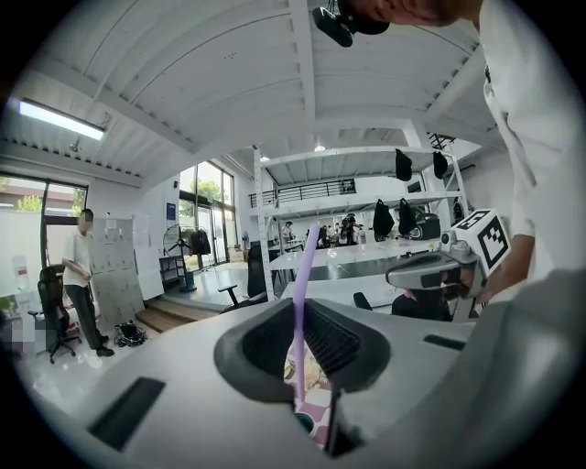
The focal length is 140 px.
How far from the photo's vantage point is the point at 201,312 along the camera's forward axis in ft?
5.427

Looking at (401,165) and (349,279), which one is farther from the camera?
(349,279)

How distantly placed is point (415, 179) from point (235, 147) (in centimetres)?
541.0

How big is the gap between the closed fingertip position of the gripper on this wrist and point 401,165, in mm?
1262

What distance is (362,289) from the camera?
1159 millimetres

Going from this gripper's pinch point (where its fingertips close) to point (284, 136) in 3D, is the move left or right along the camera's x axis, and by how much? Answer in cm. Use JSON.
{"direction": "left", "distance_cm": 15.8}

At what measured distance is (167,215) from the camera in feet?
8.893

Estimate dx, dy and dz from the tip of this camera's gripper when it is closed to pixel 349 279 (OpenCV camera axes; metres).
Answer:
(0.600, 0.487, 1.344)

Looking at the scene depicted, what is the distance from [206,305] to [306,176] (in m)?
2.377

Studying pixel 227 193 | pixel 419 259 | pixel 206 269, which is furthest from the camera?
pixel 227 193

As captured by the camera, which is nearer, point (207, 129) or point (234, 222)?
point (207, 129)

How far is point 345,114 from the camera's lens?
54.57 inches

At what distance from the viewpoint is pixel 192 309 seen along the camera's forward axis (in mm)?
1744

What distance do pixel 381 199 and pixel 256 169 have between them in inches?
39.39

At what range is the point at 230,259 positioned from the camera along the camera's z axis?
212.74 inches

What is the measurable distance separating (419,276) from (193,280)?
385.3cm

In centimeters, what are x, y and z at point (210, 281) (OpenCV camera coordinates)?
(-207.8, 121.3, 295.4)

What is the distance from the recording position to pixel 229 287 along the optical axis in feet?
4.705

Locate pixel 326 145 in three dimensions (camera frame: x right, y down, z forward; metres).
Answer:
(1.419, -3.982, 5.638)

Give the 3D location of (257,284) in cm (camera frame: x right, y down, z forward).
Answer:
(-44.3, 61.9, 154.0)

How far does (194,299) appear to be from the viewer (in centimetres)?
193.8

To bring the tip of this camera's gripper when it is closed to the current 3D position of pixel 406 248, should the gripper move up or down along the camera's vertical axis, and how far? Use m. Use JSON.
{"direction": "down", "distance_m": 0.077}

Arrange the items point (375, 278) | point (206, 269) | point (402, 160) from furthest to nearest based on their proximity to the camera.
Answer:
point (206, 269), point (375, 278), point (402, 160)

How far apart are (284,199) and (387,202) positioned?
6318 mm

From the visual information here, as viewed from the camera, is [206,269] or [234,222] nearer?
[206,269]

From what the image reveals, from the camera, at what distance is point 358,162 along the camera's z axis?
46.80 inches

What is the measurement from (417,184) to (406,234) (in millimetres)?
4651
